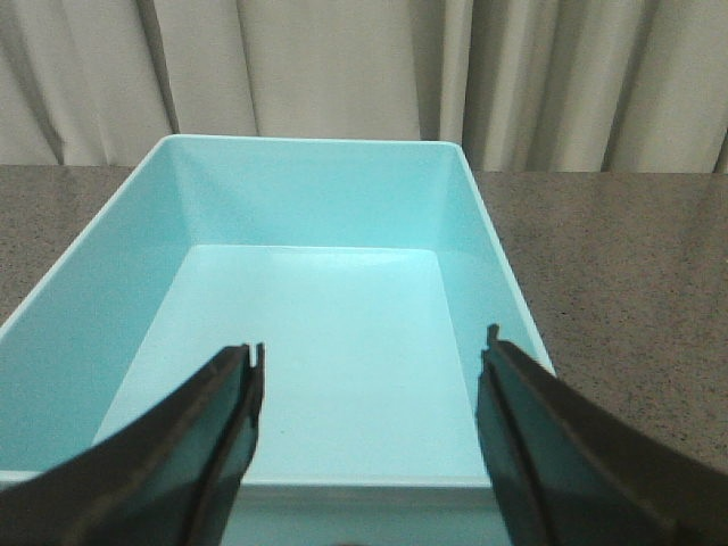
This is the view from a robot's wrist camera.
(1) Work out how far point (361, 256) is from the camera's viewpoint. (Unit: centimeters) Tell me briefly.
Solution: Point (361, 256) sits 48.8 centimeters from the camera.
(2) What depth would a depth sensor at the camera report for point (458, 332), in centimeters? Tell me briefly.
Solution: The range from the camera to point (458, 332) is 39.0 centimeters.
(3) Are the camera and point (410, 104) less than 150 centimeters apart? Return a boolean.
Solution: true
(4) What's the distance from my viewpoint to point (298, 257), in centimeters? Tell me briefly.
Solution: The camera's distance to point (298, 257) comes out to 48.4 centimeters.
